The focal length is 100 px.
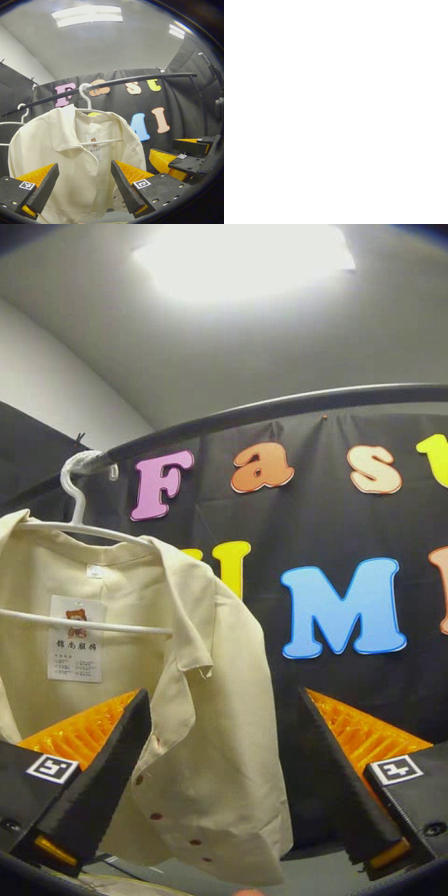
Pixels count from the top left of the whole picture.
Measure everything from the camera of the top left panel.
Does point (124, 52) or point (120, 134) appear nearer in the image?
point (120, 134)

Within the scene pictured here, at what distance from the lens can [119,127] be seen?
1.035 feet

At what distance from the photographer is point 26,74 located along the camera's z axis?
112.9 cm

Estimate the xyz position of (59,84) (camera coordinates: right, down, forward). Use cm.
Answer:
(-68.3, -42.3, 113.9)

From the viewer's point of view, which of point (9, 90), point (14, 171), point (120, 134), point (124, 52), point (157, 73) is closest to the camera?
point (14, 171)

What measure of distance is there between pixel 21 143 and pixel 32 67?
7.069 feet

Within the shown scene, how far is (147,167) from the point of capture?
71.8 cm

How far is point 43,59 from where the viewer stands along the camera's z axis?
1685 millimetres

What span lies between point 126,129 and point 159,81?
1055mm

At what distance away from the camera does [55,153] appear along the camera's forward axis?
0.554 ft

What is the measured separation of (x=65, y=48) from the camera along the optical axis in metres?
1.586

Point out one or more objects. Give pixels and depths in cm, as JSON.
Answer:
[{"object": "cream shirt", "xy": [73, 168], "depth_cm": 17.4}]

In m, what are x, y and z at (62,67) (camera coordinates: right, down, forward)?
(-1.197, -1.354, 2.120)

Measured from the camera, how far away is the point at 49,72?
2117mm

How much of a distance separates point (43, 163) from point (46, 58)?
2.591 metres

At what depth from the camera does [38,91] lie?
1.083 meters

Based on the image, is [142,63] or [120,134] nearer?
[120,134]

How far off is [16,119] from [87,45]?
2.091 meters
